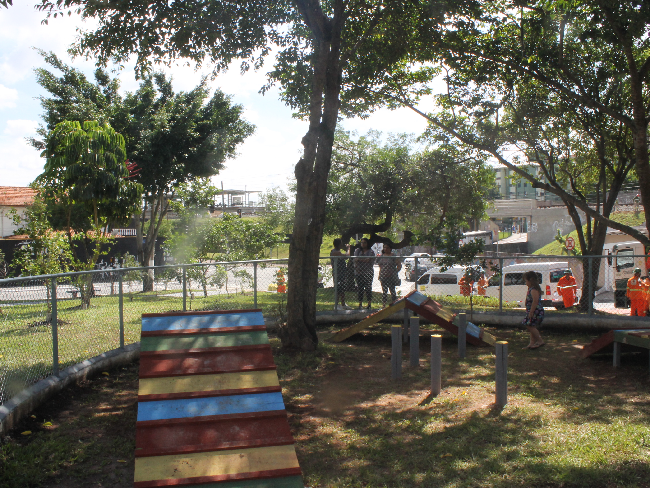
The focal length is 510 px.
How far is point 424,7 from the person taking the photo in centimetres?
1083

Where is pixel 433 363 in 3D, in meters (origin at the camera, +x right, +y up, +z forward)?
(1.38, -1.53, 6.59)

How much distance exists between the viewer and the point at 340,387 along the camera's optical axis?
7.03 m

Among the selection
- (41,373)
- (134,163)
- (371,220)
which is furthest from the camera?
(371,220)

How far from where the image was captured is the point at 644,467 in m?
4.34

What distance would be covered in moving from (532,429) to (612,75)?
11.2 m

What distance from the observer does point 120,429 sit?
18.0 feet

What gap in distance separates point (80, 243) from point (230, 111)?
15.9m

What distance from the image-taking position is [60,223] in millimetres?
18770

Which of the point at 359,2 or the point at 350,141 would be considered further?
the point at 350,141

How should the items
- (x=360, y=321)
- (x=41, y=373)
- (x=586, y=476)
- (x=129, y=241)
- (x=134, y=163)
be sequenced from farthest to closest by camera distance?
(x=129, y=241), (x=134, y=163), (x=360, y=321), (x=41, y=373), (x=586, y=476)

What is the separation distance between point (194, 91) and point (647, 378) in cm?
2189

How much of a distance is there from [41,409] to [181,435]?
247 centimetres

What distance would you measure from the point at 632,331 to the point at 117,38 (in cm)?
961

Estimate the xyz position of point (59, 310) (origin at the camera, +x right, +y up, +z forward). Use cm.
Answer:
(-345, -87, 665)

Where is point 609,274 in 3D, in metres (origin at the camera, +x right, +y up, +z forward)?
(11.94, -1.29, 21.70)

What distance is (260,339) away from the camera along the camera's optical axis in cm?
617

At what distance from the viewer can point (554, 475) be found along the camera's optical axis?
4253mm

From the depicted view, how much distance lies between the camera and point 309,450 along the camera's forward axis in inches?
197

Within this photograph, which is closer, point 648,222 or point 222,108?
point 648,222

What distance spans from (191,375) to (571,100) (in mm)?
12792

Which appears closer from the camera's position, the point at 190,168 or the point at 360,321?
the point at 360,321

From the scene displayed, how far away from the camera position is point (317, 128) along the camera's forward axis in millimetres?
8499
